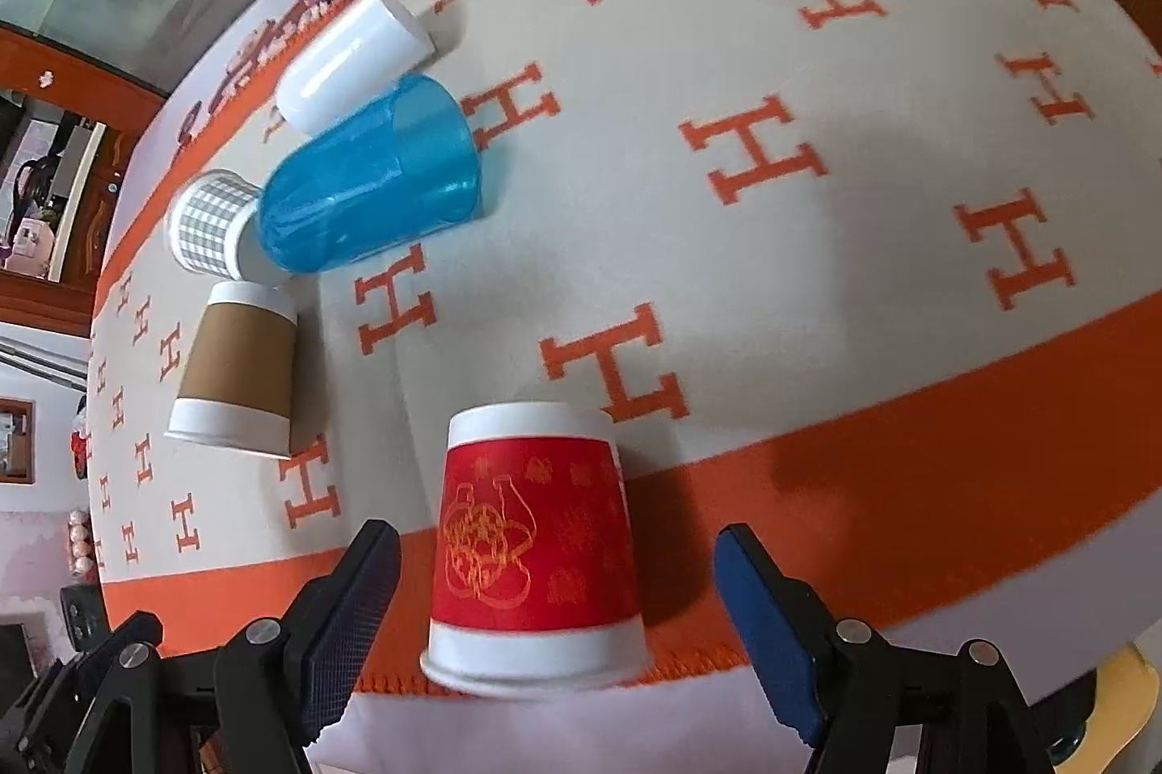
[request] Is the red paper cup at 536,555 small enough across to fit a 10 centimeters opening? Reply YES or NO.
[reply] YES
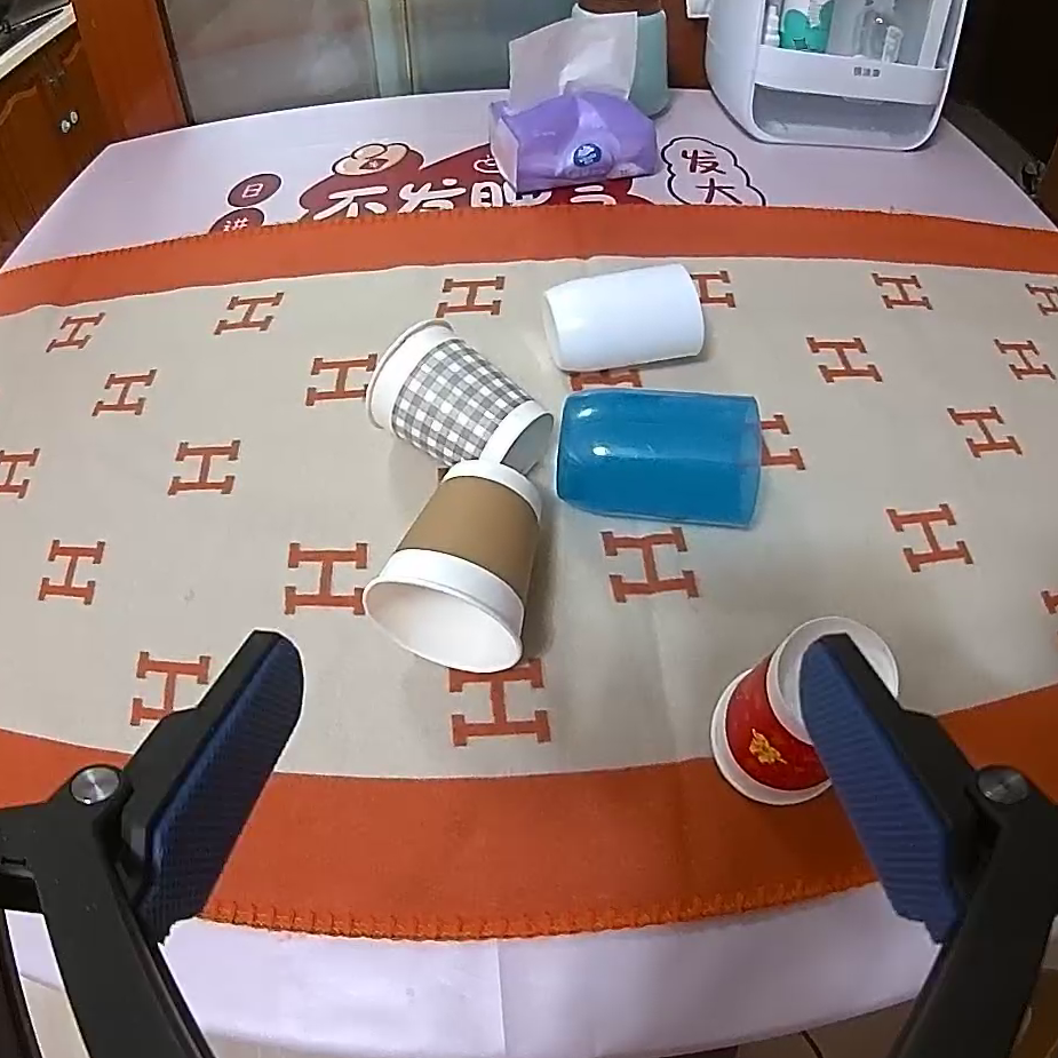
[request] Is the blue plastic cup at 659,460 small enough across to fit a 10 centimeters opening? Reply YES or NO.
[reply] YES
